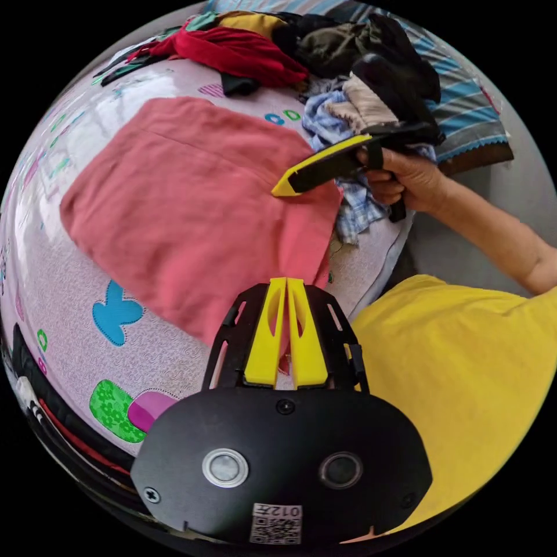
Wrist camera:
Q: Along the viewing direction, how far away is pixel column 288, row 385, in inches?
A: 9.7 inches.
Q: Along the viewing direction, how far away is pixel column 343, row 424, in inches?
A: 1.6 inches.
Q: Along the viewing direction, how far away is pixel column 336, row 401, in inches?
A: 1.9 inches.
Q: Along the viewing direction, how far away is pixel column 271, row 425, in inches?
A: 1.6 inches.
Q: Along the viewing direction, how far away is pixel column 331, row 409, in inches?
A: 1.8 inches.
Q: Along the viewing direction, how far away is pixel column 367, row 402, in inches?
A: 1.8 inches.
